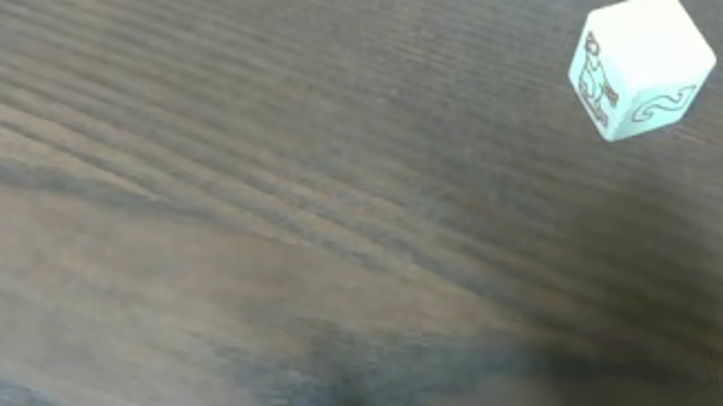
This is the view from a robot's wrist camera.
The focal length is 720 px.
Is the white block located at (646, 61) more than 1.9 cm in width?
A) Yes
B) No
A
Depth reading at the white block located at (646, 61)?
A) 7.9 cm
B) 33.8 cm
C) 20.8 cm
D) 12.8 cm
C
